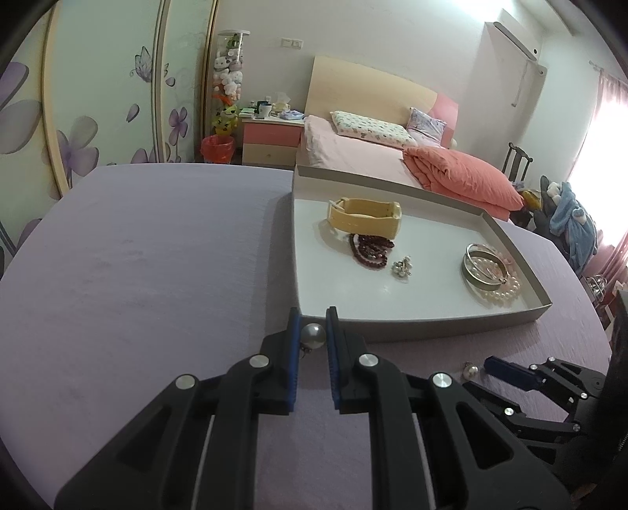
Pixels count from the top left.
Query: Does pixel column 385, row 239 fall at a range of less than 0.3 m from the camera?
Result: yep
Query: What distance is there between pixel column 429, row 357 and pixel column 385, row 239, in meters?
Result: It's about 0.130 m.
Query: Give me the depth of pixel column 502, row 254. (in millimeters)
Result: I'd say 286 mm.
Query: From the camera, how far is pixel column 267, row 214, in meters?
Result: Looks like 0.254 m.
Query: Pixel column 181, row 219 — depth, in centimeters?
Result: Roughly 22.4 cm from the viewpoint.
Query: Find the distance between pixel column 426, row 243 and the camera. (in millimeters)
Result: It's about 273 mm away.
